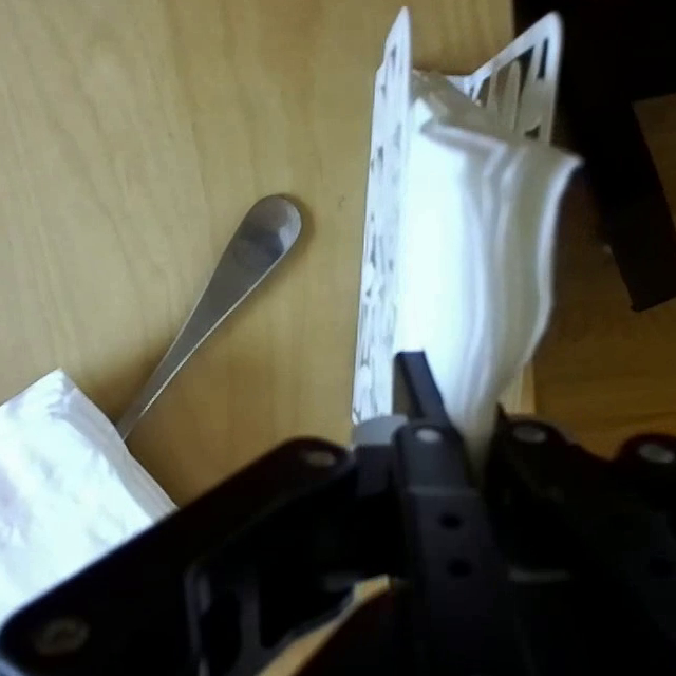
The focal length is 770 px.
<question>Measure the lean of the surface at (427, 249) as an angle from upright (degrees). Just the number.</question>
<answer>31</answer>
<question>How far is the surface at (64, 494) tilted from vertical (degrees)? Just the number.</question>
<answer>78</answer>
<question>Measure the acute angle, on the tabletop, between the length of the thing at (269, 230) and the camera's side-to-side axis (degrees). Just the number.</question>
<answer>51</answer>
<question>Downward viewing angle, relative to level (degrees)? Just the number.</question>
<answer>77</answer>
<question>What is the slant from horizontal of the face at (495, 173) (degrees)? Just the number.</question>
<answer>24</answer>
